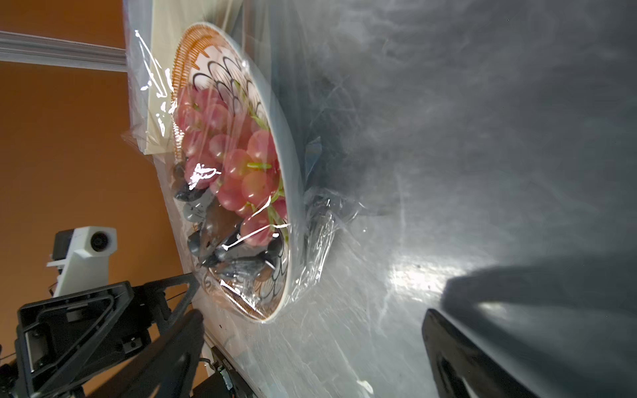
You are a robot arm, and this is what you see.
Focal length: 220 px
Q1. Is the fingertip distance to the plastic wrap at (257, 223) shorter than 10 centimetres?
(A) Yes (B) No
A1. A

